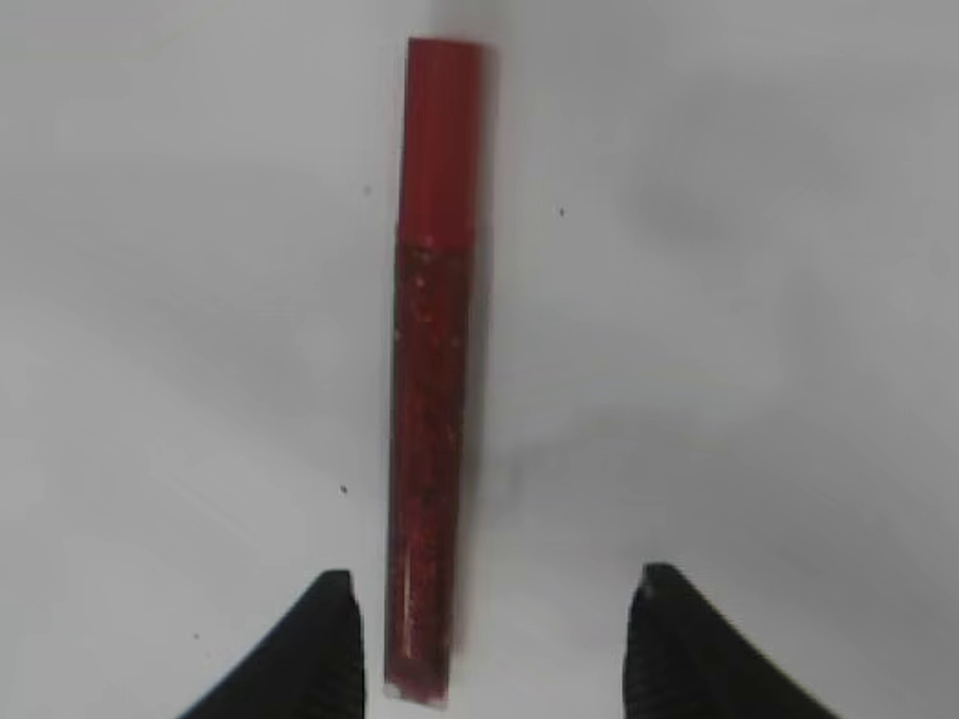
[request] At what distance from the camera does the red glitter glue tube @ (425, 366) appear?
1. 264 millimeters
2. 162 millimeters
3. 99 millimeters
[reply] 2
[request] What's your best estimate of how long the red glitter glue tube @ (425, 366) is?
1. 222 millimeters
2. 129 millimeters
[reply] 2
